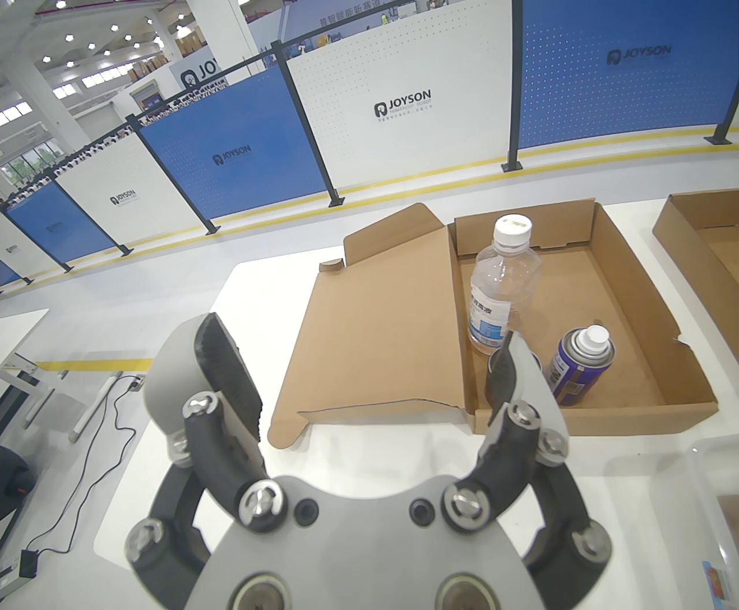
Question: With the spray can seen at 580,363 as zero, what's the depth of the spot at pixel 291,26?
A. 0.79 m
B. 1.85 m
C. 0.52 m
D. 1.21 m
Answer: B

Question: How far from the camera would you say the spot at pixel 246,234 is?
A. 3.72 m
B. 5.35 m
C. 2.58 m
Answer: C

Question: Need the farther of the spot at pixel 661,233 and the spot at pixel 418,177 from the camera.
A. the spot at pixel 661,233
B. the spot at pixel 418,177
Answer: B

Question: Is the spot at pixel 84,450 nearer the camera than the spot at pixel 70,207, or is it the reverse?
A. the spot at pixel 84,450
B. the spot at pixel 70,207
Answer: A

Question: I want to know how far the spot at pixel 373,477 is from the camera.
A. 0.32 m
B. 0.60 m
Answer: A

